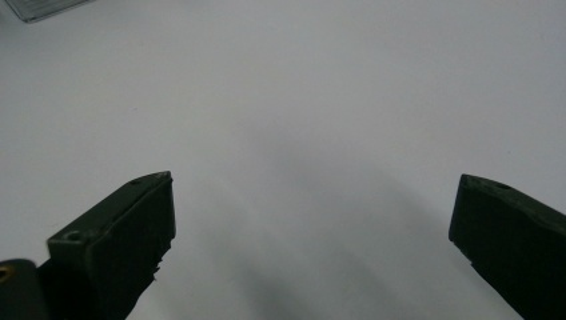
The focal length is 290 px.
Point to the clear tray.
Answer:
[46, 6]

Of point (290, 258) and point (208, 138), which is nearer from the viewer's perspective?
point (290, 258)

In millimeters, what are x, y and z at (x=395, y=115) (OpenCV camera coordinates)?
(68, -28, 174)

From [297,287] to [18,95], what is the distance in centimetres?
22.7

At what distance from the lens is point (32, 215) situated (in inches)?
5.76

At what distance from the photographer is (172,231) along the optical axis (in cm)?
8.7

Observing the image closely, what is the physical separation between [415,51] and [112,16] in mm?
256

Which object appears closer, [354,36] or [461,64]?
[461,64]

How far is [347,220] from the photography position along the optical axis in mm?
138

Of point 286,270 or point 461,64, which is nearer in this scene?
point 286,270

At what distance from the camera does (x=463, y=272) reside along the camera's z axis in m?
0.122

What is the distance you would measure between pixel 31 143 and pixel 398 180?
0.214 m

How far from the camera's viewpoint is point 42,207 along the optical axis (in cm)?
14.8

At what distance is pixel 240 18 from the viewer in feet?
0.801

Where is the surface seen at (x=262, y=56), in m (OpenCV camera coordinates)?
(-0.015, -0.077, 0.212)

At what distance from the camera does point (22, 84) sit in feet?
0.675

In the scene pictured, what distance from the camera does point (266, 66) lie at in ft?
0.676

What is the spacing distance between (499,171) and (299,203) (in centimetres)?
10.6
